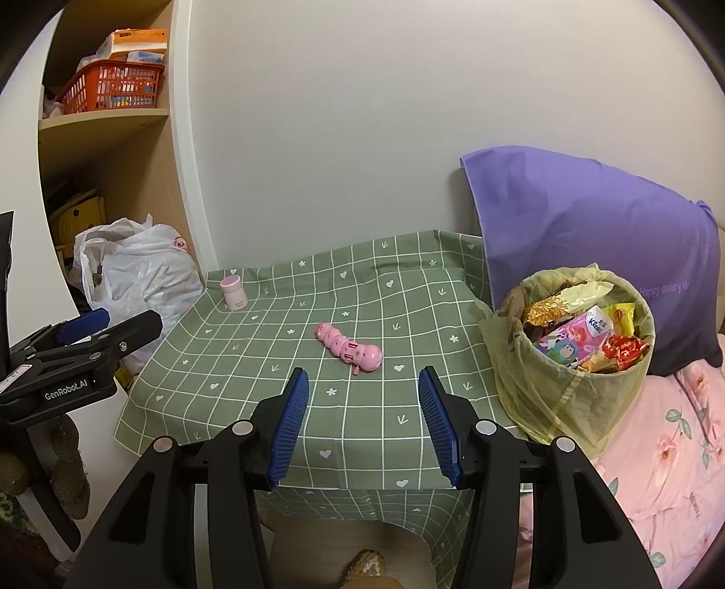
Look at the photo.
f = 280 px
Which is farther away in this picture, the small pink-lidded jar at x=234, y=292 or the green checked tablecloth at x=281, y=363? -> The small pink-lidded jar.
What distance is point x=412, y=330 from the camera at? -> 0.473 m.
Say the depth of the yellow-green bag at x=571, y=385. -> 0.213 m.
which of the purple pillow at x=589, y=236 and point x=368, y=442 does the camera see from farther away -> The purple pillow at x=589, y=236.
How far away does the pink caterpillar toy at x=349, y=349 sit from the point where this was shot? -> 0.412 m.
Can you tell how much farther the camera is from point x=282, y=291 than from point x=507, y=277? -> 0.168 m.
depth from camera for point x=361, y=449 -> 0.307 m.
